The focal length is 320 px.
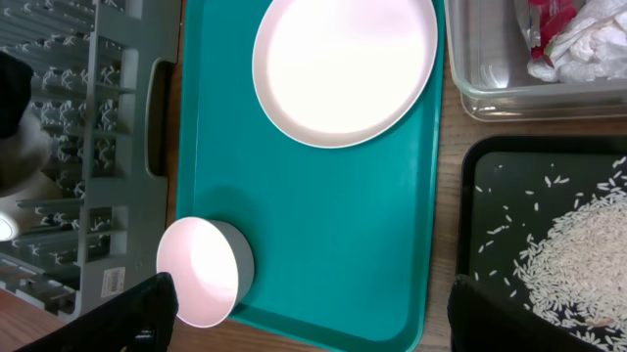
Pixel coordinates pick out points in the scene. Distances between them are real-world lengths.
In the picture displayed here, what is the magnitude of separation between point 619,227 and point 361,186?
195mm

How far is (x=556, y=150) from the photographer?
0.245 metres

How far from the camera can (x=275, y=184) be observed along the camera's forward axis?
35.6cm

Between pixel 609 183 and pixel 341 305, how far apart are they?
0.245 m

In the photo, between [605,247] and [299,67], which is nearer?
[605,247]

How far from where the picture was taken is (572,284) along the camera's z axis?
0.788 feet

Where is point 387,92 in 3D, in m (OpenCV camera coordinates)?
(0.072, -0.077, 0.297)

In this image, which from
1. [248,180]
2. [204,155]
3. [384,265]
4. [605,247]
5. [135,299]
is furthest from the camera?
[204,155]

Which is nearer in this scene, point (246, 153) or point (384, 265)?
point (384, 265)

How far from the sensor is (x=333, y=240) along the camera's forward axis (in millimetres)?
326

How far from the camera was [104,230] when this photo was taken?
0.366m

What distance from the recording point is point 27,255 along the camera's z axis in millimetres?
508

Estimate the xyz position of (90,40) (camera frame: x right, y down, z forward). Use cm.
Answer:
(-24.0, -14.7, 34.3)

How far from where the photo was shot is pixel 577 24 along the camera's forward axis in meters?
0.202

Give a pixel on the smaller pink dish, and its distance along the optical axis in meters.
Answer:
[201, 272], 0.388 meters

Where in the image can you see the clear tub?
(489, 98)

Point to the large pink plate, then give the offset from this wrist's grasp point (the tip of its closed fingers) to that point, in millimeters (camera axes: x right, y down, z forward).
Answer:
(344, 67), offset (34, -141, 222)

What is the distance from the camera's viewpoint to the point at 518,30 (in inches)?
10.13

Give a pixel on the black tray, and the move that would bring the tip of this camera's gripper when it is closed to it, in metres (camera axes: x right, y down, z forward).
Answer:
(472,196), offset (0.139, -0.016, 0.176)

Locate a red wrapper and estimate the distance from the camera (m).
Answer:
[546,18], 0.199 m

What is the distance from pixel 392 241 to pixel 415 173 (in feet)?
0.221

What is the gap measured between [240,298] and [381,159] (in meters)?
0.210
